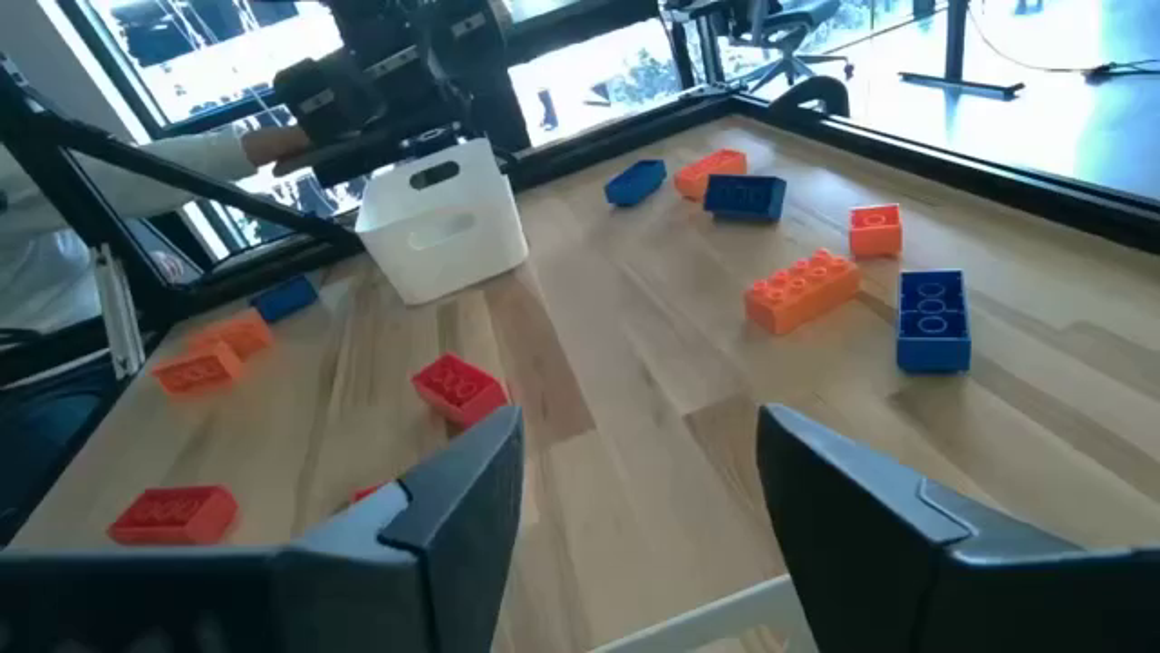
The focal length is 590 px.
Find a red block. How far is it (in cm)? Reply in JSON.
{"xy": [178, 516], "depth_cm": 33.6}
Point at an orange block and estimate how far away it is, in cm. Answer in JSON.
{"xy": [811, 287], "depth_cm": 35.5}
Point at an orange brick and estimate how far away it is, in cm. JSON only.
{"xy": [876, 220], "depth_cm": 39.1}
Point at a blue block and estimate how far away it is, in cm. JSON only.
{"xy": [932, 298], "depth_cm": 31.3}
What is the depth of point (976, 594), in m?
0.054
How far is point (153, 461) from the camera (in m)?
0.437
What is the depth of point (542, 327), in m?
0.443
